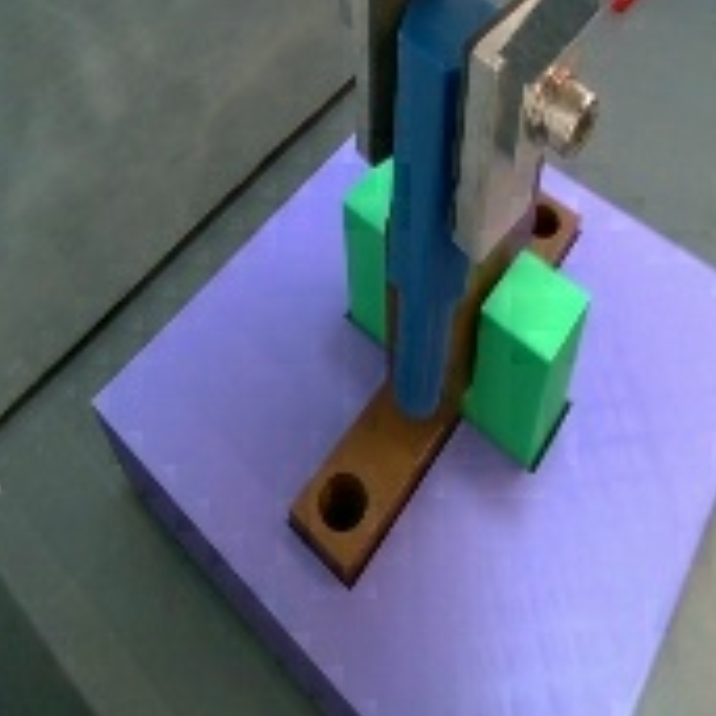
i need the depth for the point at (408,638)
24.1 cm.
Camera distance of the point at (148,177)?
39.7 cm.
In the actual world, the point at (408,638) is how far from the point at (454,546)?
3.2 cm.
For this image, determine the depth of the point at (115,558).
32.1 cm.
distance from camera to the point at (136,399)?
29.5 cm.
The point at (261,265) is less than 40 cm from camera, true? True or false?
True.
